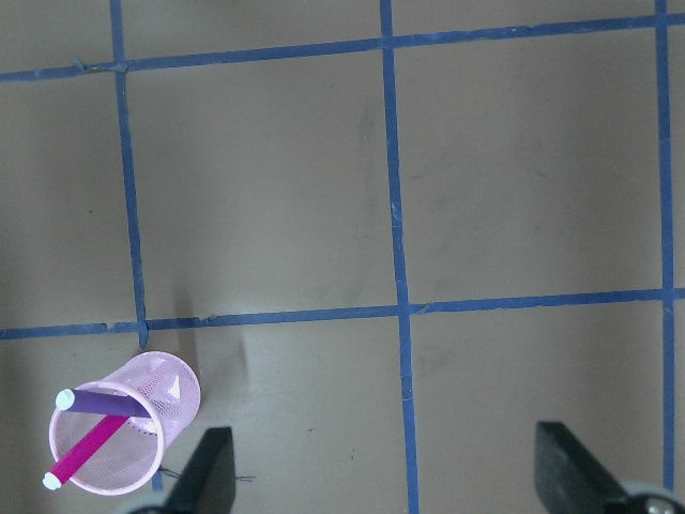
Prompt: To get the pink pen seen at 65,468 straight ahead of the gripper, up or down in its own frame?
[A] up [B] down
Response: B

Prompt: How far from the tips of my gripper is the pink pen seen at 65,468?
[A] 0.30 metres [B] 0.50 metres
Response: A

